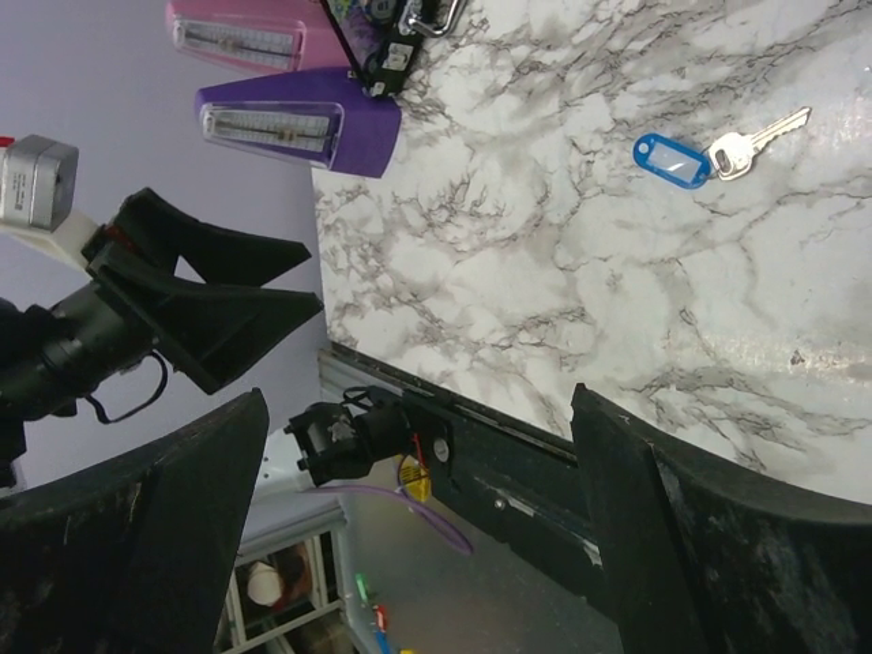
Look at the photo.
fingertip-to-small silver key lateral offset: 180 millimeters right.
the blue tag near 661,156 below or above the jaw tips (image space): Above.
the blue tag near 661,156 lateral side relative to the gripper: Right.
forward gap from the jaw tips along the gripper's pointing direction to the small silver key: 198 millimeters.
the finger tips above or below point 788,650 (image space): Above.
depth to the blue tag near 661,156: 335 millimeters.
